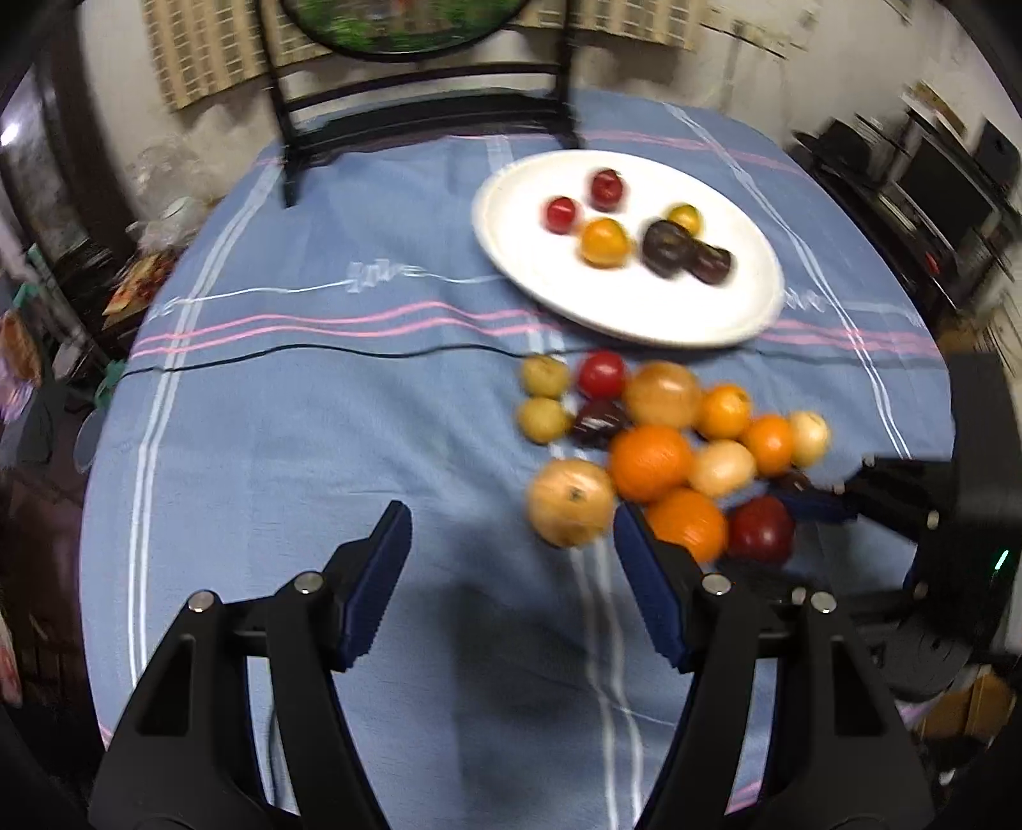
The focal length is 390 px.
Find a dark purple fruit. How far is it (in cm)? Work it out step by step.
Location: (601, 419)
Opposite edges: (578, 444), (616, 402)
Apparent size = sqrt((616 - 578)^2 + (444 - 402)^2) = 57 px
Physical size ≈ 3.1 cm
Depth = focal length * physical size / apparent size = 390 * 3.1 / 57 = 21.2 cm
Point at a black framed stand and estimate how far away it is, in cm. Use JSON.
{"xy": [502, 110], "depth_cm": 38.5}
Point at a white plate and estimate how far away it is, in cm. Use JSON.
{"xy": [630, 304], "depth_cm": 26.8}
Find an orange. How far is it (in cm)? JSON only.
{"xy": [651, 459], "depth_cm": 18.2}
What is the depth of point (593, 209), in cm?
32.4
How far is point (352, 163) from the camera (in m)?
0.384
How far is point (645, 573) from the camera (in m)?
0.088
